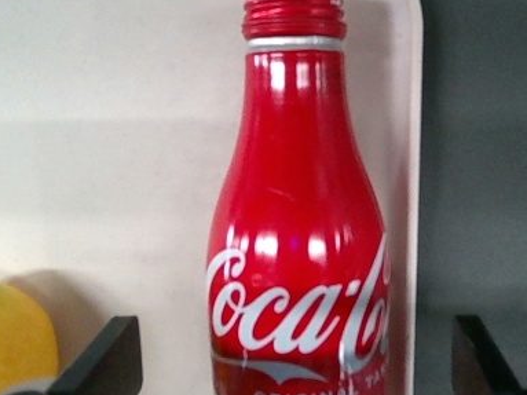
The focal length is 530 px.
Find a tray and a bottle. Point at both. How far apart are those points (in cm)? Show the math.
Tray: pixel (59, 57), depth ≈ 18.2 cm
Bottle: pixel (297, 260), depth ≈ 13.2 cm
Difference across the image ≈ 10.3 cm
Depth difference = 18.2 − 13.2 = 5.0 cm
Straight-line distance = √(difference across the image² + depth difference²) = √(10.3² + 5.0²) = 11.4 cm
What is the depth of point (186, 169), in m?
0.182
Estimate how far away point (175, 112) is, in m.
0.181
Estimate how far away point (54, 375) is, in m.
0.175
